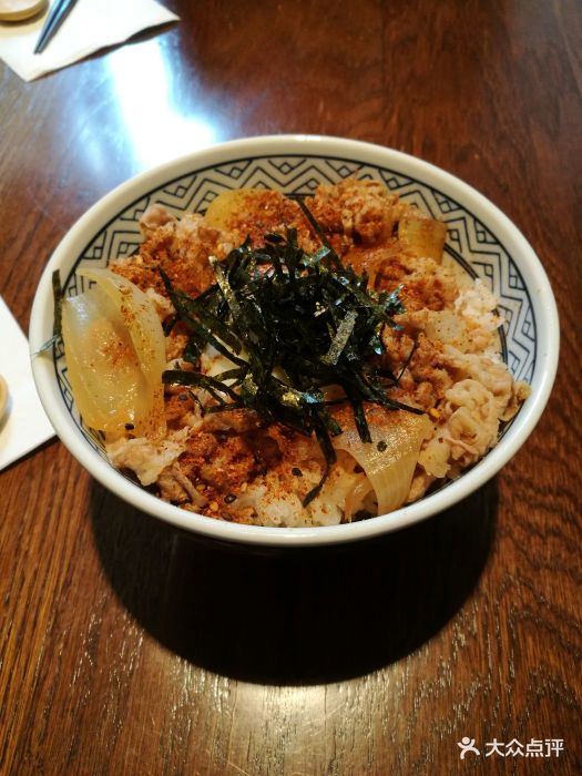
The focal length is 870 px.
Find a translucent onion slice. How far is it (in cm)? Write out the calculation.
Location: (115, 356)
Opposite edges: (98, 269), (135, 434)
Size in the image = sqrt((135 - 98)**2 + (434 - 269)**2) = 169 px
Real size ~ 5.1 cm
Distance from the camera = focal length * real size / size in the image = 870 * 5.1 / 169 = 26.3 cm
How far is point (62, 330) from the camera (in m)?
0.263
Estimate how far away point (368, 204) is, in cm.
29.5
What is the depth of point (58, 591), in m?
0.281
